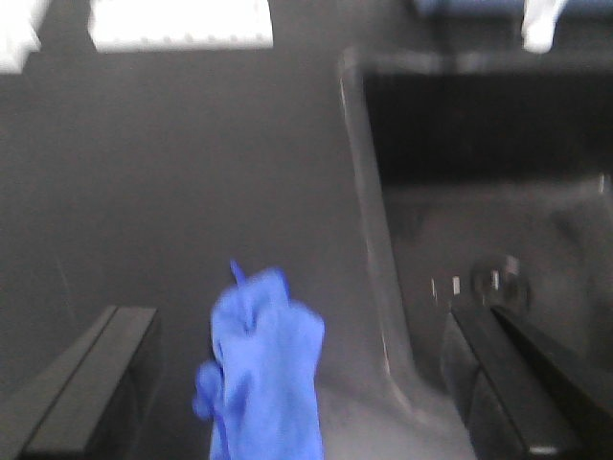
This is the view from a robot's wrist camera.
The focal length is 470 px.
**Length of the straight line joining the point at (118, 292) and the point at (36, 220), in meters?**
They're about 0.116m apart.

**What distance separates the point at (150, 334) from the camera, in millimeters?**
Roughly 108mm.

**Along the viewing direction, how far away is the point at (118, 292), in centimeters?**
The camera is 42.0cm from the point at (118, 292).

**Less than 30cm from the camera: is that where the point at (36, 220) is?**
No

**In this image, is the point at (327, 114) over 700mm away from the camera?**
No

